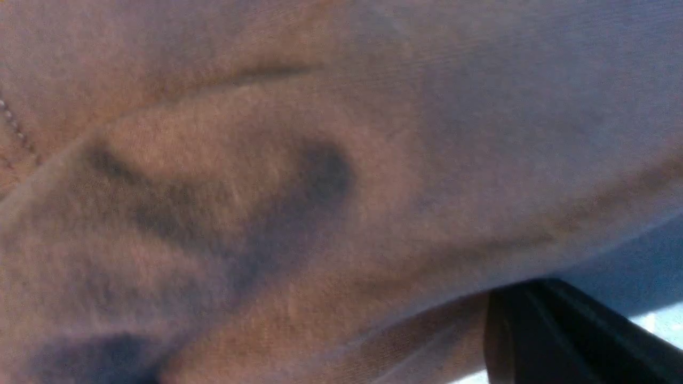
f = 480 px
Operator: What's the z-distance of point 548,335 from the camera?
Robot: Roughly 93 mm
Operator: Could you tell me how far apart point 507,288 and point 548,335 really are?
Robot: Roughly 19 mm
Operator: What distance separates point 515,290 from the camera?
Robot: Roughly 110 mm
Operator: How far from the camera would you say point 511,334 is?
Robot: Roughly 96 mm
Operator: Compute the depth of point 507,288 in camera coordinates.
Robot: Roughly 111 mm
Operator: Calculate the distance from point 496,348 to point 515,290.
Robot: Roughly 13 mm
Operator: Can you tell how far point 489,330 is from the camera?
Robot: Roughly 115 mm
